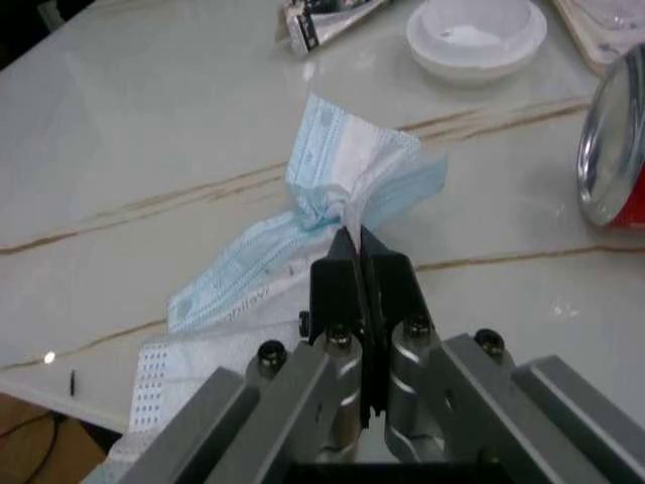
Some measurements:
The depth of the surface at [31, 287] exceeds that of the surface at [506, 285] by 49 mm.
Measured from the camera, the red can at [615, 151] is 130 mm away.
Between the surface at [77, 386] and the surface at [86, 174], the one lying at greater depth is the surface at [86, 174].
